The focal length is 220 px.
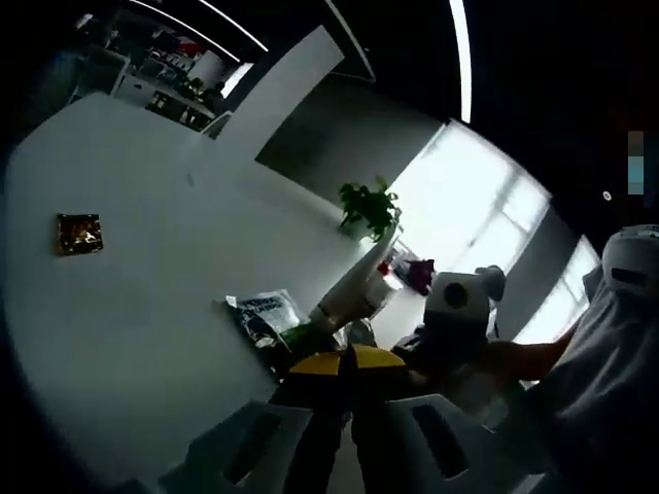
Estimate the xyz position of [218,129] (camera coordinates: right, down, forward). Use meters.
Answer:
(-1.396, -1.418, 2.086)

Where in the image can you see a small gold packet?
(79, 233)

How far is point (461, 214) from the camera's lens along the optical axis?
226.9cm

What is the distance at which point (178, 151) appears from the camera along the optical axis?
17.17 inches

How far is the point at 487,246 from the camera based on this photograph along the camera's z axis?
2.110m

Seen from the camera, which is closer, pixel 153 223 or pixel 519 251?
pixel 153 223

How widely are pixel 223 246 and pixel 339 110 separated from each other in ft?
11.155

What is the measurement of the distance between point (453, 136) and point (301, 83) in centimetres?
216.0

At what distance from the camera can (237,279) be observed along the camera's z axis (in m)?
0.270

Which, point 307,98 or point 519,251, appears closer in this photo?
point 519,251

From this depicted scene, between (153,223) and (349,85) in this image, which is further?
(349,85)

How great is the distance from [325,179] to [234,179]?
96.92 inches

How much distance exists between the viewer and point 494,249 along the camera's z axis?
6.784 feet

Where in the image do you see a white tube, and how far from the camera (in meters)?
(354, 283), 0.281 meters

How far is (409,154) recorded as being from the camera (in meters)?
2.523

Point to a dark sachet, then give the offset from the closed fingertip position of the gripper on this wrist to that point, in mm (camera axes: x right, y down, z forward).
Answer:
(263, 314), offset (-85, 32, 123)

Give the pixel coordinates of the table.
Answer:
(125,330)

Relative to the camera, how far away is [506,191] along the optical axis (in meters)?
2.026

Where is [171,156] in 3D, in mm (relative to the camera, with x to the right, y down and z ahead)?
(-396, -218, 386)

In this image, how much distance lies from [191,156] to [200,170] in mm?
79

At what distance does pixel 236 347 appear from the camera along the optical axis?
184 millimetres
